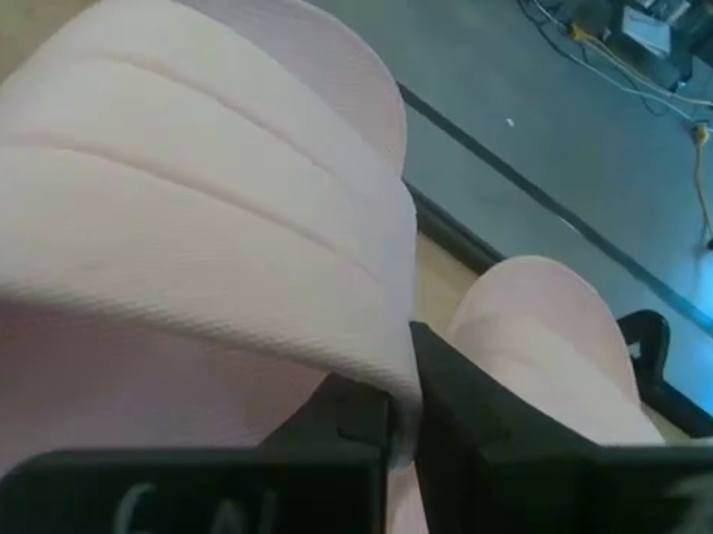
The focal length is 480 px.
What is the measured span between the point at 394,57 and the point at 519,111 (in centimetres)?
58.2

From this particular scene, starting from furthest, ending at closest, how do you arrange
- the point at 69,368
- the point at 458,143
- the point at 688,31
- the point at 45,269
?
the point at 688,31 > the point at 458,143 > the point at 69,368 > the point at 45,269

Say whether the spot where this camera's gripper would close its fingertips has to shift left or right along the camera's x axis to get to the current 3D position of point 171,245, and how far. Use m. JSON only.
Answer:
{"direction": "left", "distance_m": 0.038}

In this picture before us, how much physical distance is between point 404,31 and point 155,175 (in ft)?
7.180

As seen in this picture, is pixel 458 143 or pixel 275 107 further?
pixel 458 143

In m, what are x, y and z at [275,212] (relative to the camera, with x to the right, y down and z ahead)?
(-0.014, -0.010, 0.085)

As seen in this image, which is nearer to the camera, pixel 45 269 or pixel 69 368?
pixel 45 269

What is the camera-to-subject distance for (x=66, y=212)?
0.069 metres

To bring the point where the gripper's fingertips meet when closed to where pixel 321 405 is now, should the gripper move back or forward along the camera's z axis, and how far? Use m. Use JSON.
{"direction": "back", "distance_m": 0.041}

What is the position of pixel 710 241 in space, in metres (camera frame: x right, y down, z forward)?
(1.555, -0.114, 2.099)

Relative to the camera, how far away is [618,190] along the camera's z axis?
2.050 m

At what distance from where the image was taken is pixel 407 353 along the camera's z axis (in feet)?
0.283

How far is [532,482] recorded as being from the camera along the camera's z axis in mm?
48

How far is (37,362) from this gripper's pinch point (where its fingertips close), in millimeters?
94

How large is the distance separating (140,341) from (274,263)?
7.8cm

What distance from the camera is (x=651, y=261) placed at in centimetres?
191.7

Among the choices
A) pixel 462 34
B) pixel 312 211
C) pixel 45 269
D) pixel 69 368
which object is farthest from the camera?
pixel 462 34

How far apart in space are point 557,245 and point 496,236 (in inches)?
10.52

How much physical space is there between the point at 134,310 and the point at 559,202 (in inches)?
78.97

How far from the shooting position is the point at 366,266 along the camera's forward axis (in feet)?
0.305

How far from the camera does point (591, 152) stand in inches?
83.03

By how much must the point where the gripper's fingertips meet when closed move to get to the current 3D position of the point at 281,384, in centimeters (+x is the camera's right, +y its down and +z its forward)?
(-3.3, 1.6, 3.4)

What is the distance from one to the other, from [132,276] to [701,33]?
363.1 cm

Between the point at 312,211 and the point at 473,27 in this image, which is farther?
the point at 473,27

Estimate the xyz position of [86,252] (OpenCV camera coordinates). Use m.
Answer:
(-0.037, -0.002, 0.066)

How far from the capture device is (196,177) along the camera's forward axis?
81 mm

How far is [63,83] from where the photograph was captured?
0.275 feet
